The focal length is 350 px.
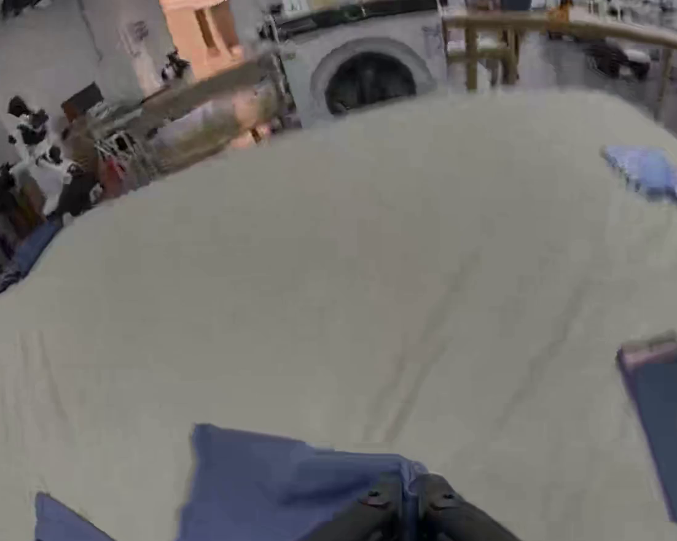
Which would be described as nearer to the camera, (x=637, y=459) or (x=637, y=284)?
(x=637, y=459)

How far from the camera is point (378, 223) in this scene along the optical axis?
0.47 m

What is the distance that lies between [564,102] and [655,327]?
0.68m

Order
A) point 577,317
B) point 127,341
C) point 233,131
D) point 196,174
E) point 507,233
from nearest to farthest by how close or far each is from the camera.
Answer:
point 577,317
point 507,233
point 127,341
point 196,174
point 233,131

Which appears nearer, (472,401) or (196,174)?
(472,401)

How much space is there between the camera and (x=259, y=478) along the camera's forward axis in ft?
0.85

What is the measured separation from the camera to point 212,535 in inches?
8.07

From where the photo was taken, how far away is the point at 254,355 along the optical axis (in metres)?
0.36

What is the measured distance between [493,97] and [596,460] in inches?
32.36

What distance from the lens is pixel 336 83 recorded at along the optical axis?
4.151ft

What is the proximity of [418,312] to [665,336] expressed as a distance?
0.26 metres

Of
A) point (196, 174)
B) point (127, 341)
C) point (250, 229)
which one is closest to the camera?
point (127, 341)

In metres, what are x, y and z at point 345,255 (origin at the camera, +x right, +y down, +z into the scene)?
(0.008, -0.018, 0.436)

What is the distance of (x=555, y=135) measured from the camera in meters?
0.55

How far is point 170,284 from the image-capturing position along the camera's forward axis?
51.3 cm

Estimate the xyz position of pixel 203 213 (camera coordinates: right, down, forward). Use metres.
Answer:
(-0.265, -0.115, 0.656)

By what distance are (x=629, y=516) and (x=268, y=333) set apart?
15.18 inches

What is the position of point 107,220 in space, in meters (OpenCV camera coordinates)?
(-0.647, -0.159, 0.855)

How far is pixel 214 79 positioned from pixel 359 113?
80.5 centimetres

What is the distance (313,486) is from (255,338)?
0.653 ft

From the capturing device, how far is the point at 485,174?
489 mm

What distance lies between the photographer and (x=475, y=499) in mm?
202

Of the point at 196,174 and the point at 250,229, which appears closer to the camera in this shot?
the point at 250,229
